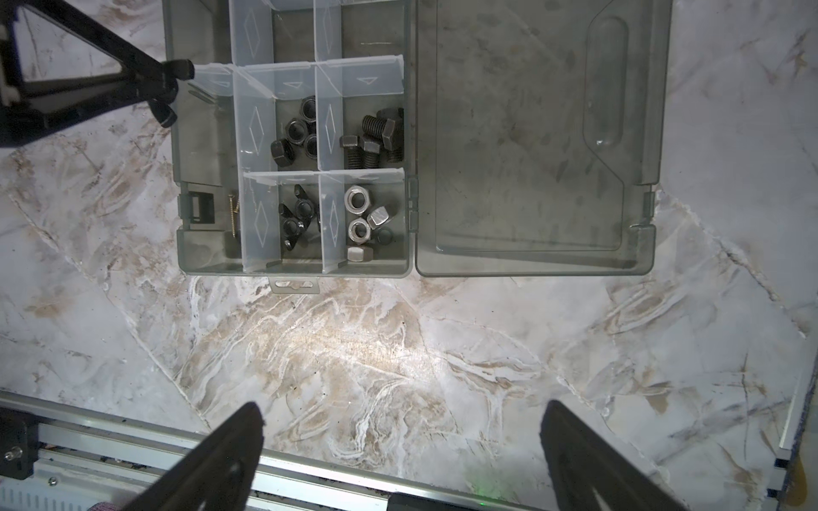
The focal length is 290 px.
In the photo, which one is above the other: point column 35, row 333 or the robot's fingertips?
Point column 35, row 333.

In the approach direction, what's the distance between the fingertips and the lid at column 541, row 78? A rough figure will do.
9 in.

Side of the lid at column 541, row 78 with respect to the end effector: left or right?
Right.

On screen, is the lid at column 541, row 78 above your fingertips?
Yes.

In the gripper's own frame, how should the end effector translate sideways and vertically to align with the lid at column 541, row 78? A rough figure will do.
5 in to the right, 4 in up.

